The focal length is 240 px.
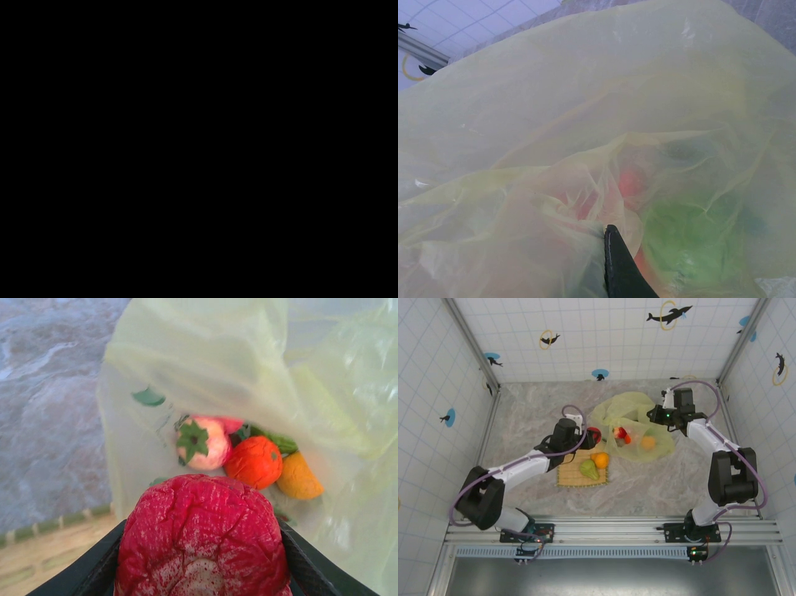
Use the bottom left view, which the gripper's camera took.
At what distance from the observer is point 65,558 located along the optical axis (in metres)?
0.179

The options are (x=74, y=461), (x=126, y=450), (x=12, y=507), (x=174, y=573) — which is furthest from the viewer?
(x=126, y=450)

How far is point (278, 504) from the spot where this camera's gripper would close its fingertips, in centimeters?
23.9

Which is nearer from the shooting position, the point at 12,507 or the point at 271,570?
the point at 271,570

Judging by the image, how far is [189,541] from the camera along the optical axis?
69mm

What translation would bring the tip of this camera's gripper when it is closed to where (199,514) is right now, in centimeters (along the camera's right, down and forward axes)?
(-0.1, -1.3, -2.4)

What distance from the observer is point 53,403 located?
0.229m

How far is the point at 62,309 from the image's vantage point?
0.277m

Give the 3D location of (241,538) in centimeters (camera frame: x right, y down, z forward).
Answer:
(1.2, 2.6, 6.9)

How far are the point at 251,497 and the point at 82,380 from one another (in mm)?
238

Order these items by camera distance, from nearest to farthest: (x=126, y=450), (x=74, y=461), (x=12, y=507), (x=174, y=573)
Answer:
1. (x=174, y=573)
2. (x=12, y=507)
3. (x=74, y=461)
4. (x=126, y=450)

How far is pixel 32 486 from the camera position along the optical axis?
19.4 cm

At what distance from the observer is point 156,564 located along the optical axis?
68mm

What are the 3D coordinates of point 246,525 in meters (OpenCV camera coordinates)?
(0.014, 0.023, 0.071)

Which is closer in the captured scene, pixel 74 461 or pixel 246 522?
pixel 246 522

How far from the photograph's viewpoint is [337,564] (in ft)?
1.034

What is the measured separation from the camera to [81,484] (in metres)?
0.212

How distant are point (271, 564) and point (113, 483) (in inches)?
7.29

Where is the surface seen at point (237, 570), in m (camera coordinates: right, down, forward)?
(0.011, 0.034, 0.067)

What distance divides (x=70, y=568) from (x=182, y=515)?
0.104 ft

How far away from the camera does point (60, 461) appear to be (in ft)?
0.695

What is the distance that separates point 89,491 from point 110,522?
36 mm

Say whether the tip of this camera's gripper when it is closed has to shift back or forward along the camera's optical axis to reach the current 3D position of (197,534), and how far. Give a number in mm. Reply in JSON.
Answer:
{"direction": "back", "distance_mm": 27}

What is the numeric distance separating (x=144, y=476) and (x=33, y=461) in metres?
0.095

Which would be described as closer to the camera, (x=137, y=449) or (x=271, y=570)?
(x=271, y=570)

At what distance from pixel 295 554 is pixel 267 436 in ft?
0.757

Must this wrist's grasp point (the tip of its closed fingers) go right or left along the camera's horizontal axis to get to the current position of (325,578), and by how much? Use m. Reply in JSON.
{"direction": "right", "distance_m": 0.028}
